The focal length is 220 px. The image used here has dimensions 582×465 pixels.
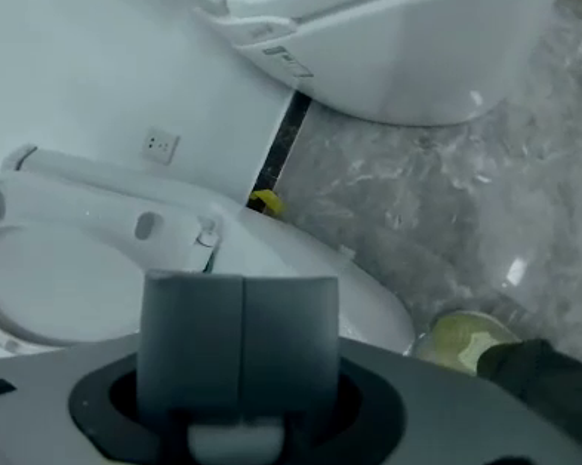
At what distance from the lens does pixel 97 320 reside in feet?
0.902

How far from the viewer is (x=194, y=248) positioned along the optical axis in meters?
0.313

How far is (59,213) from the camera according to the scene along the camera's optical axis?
0.175 metres

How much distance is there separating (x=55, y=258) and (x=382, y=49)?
1.868 feet

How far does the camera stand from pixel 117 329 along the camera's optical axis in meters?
0.303

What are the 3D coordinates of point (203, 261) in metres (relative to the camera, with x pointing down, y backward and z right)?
(0.047, -0.330, -0.135)

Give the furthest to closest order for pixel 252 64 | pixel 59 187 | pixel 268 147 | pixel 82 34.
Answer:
pixel 268 147 > pixel 252 64 > pixel 82 34 > pixel 59 187

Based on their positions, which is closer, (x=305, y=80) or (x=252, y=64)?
(x=305, y=80)

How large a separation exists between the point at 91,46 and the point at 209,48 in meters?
0.285

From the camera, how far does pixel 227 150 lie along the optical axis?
23.97 inches

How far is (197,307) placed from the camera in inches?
2.51

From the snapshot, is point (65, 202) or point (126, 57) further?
point (126, 57)

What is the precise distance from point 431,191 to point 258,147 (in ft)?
1.634

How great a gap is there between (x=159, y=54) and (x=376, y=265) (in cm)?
72.6

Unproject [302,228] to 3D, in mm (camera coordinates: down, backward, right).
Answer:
(-11, -699, 37)

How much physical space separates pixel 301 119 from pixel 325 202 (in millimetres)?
322

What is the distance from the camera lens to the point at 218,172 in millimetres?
620

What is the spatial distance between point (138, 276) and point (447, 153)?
66.5 centimetres

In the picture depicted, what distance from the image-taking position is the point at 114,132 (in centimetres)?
38.5

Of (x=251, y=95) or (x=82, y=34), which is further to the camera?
(x=251, y=95)

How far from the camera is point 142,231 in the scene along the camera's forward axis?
0.817ft

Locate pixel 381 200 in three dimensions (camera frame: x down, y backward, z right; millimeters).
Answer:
(-77, -559, 229)

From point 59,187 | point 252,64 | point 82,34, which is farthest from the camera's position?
point 252,64
